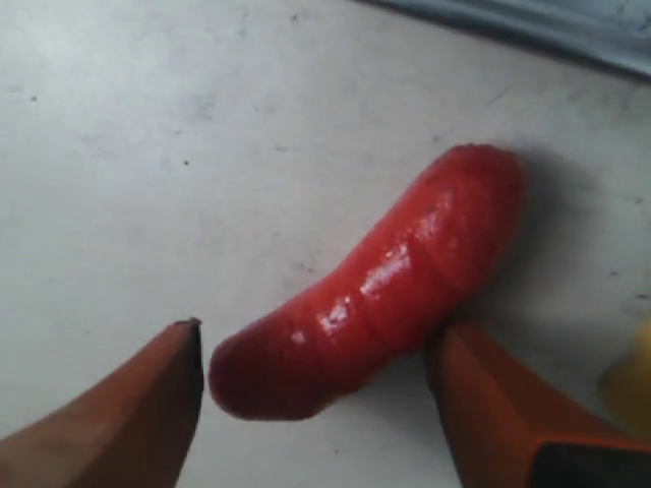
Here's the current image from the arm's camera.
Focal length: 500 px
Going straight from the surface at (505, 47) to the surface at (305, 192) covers 0.061m.
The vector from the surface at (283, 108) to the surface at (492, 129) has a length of 0.054m.
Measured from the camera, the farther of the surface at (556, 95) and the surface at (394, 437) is the surface at (394, 437).
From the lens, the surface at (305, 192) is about 0.139m away.
